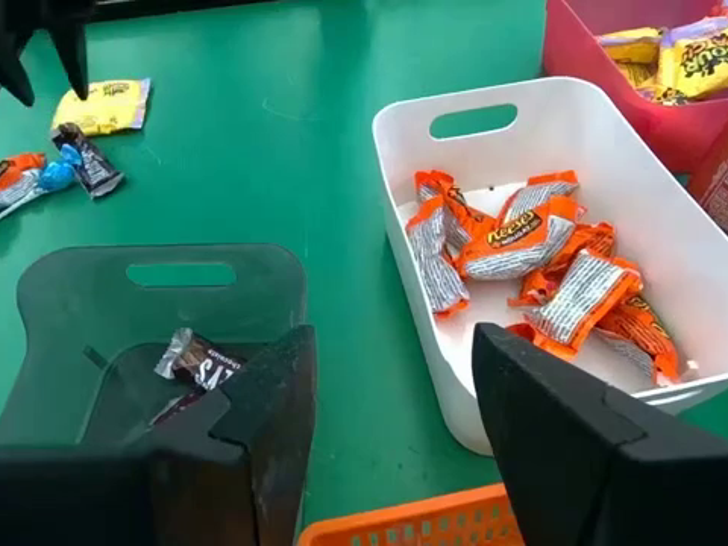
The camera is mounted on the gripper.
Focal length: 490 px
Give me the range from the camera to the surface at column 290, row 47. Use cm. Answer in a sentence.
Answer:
The surface at column 290, row 47 lies at roughly 49.5 centimeters from the camera.
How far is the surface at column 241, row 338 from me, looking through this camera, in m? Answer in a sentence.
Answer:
From the viewpoint of this photo, the surface at column 241, row 338 is 0.284 meters away.
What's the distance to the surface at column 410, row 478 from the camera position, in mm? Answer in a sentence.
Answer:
From where the picture was taken, the surface at column 410, row 478 is about 244 millimeters away.
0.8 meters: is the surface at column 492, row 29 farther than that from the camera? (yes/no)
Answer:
No
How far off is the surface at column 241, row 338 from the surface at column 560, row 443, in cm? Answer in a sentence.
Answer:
The surface at column 241, row 338 lies at a distance from the surface at column 560, row 443 of about 23.4 centimeters.
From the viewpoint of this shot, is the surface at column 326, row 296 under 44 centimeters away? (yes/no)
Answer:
Yes
